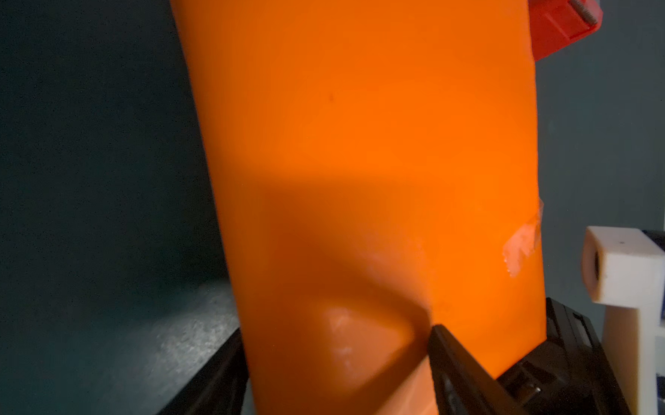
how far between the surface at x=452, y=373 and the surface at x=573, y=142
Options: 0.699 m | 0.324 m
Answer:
0.324 m
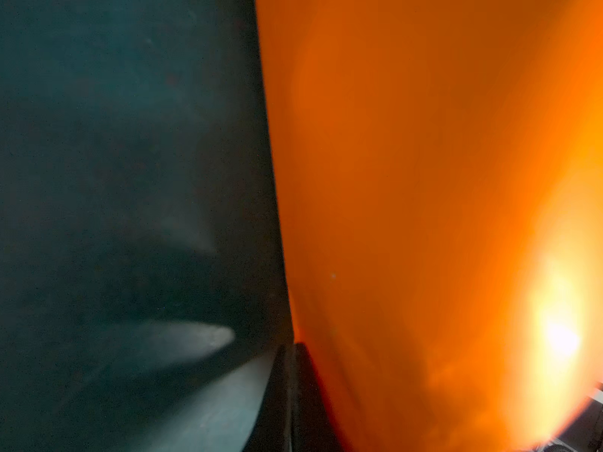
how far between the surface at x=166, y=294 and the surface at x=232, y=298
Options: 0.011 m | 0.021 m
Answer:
0.021 m
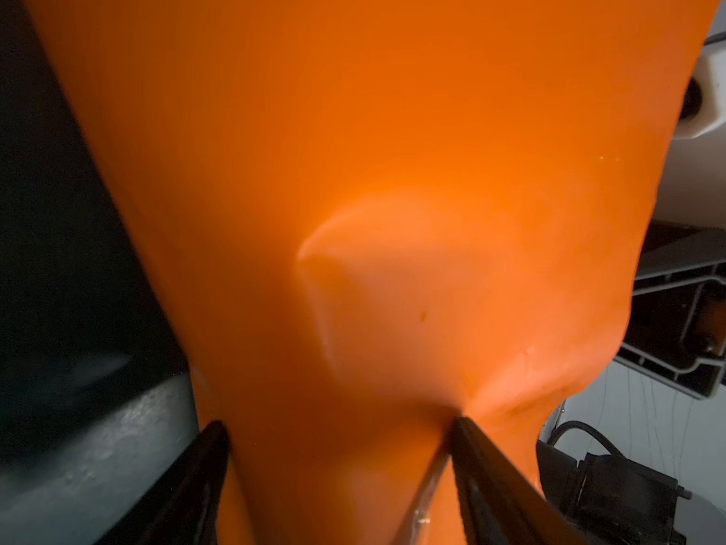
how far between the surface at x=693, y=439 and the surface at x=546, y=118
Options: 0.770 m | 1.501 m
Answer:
0.770 m
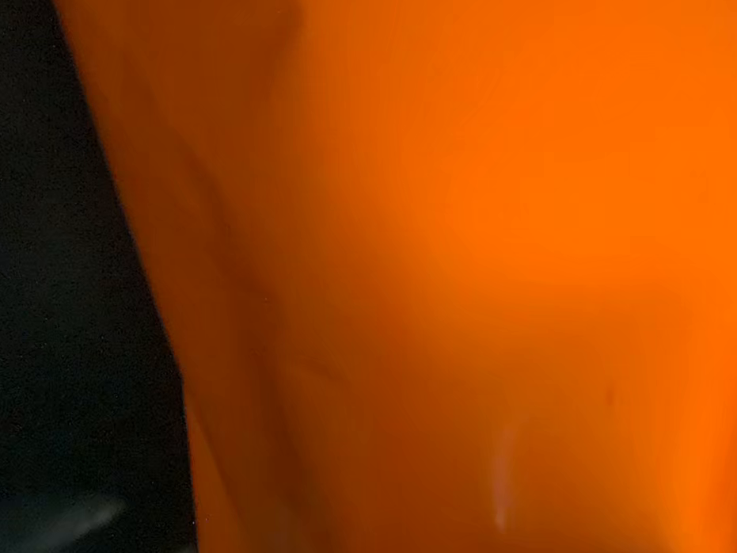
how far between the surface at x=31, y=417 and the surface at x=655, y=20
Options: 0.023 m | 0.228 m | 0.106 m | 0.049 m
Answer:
0.106 m
